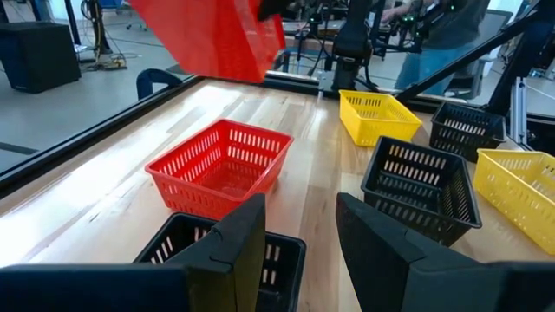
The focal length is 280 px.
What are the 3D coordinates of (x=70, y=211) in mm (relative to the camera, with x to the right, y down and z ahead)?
(-223, 57, 297)

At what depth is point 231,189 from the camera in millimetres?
357

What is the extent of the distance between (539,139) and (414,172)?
0.507 metres

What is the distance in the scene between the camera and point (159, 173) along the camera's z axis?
0.274 metres

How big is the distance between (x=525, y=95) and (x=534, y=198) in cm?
43.1

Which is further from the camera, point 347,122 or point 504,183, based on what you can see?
point 347,122

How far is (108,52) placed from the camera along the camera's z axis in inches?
145.18

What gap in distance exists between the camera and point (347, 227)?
3.64 inches

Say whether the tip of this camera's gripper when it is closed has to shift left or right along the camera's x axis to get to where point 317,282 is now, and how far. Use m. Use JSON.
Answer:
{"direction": "right", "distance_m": 0.025}

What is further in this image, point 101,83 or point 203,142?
point 101,83

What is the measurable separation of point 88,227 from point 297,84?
0.588 meters

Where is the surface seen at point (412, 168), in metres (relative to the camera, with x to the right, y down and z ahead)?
(0.195, 0.015, 0.410)

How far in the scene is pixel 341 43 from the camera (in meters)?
0.661

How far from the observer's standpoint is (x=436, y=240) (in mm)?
291

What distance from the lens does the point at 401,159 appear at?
0.412 meters

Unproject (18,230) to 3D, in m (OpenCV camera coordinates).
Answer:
(-0.253, 0.070, 0.269)

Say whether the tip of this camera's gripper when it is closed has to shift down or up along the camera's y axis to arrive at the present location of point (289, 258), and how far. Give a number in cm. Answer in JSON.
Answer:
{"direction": "down", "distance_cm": 6.1}

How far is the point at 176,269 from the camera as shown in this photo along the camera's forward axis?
3.5 cm

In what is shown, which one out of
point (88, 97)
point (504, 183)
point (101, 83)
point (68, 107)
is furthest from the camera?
point (101, 83)

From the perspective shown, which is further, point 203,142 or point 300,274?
point 203,142

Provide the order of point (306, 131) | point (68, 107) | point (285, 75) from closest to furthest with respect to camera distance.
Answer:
1. point (306, 131)
2. point (285, 75)
3. point (68, 107)

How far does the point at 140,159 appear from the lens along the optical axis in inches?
15.59

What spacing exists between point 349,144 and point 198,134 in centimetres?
27.1

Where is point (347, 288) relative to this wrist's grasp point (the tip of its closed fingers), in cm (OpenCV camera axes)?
(5.1, 9.8, 14.2)

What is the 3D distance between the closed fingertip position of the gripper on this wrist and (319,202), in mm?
249

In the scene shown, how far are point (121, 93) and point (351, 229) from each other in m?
3.515

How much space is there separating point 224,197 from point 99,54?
13.871 feet
